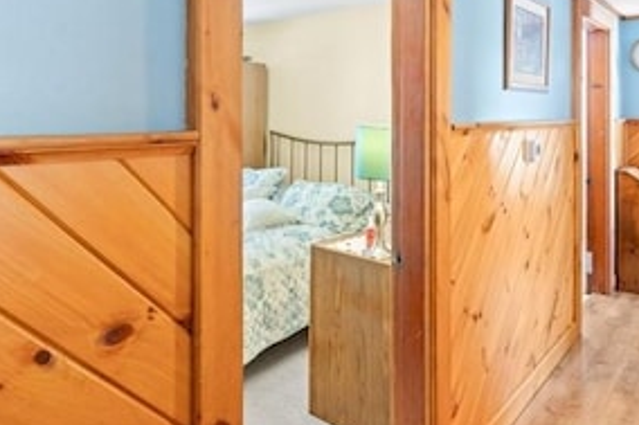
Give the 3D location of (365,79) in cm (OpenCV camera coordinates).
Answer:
(40, -117, 438)

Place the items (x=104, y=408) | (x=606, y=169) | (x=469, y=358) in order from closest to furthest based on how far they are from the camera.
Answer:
(x=104, y=408)
(x=469, y=358)
(x=606, y=169)

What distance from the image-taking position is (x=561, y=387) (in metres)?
2.92

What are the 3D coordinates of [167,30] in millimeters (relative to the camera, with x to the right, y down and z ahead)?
(-300, -369, 1011)

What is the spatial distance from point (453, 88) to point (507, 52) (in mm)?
602

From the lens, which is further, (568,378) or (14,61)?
(568,378)

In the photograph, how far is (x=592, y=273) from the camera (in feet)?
13.8

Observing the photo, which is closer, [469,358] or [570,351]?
[469,358]

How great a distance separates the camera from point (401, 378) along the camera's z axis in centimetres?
206

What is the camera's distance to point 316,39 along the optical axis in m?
4.64

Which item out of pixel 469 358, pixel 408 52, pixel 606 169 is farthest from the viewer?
pixel 606 169

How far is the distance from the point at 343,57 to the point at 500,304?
278 centimetres

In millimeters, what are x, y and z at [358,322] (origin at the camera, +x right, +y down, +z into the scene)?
(178, 449, 2425)

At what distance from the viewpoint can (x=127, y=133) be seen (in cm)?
97

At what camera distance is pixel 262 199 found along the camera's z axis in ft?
14.4

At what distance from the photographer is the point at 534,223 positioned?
8.97ft

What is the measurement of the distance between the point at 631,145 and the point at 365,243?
328 centimetres

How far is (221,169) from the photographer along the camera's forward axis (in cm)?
111

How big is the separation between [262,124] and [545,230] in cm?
297

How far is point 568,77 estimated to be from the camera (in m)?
3.12

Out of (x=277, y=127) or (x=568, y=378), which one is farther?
(x=277, y=127)

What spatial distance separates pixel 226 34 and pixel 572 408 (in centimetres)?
254

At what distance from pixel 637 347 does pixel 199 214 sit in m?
3.23
